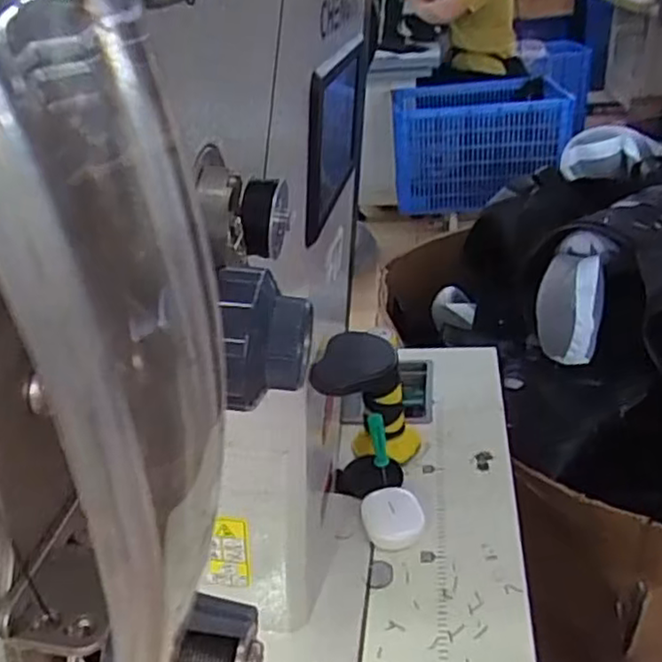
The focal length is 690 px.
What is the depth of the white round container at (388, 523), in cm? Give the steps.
Opposite edges: (361, 519), (425, 519)
True size ≈ 5.1 cm
Apparent size = 425 - 361 = 64 px
Distance from the camera = focal length * true size / apparent size = 690 * 5.1 / 64 = 55.0 cm
